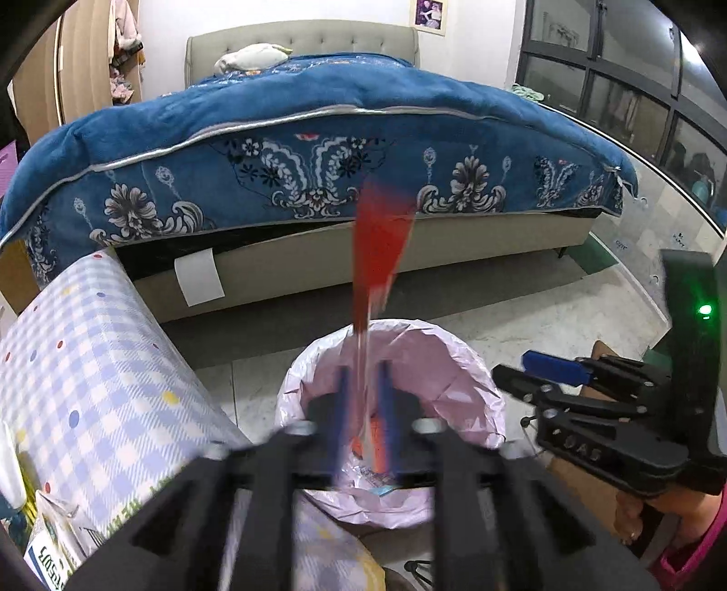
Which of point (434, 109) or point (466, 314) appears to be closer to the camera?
point (434, 109)

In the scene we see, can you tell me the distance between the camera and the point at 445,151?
0.41 metres

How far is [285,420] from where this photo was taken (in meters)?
0.28

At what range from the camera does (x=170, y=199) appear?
1.070ft

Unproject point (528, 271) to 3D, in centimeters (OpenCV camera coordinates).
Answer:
(63.6, -13.7, 93.5)

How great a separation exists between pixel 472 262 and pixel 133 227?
96.7 cm

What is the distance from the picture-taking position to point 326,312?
0.74 metres

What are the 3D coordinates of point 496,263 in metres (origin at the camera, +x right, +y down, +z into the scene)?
(0.495, -0.162, 0.943)

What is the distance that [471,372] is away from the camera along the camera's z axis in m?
0.34

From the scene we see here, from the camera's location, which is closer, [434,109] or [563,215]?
[434,109]

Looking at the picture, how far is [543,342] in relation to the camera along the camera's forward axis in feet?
2.36

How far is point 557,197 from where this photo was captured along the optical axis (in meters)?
0.58

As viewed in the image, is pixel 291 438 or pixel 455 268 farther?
pixel 455 268

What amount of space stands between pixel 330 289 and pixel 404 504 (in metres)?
0.61

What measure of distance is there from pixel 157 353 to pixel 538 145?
733 mm

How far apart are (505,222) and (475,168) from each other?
0.818ft

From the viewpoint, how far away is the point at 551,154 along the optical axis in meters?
0.47

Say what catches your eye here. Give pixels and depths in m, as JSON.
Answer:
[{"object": "bed", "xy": [318, 113], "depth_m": 0.308}]
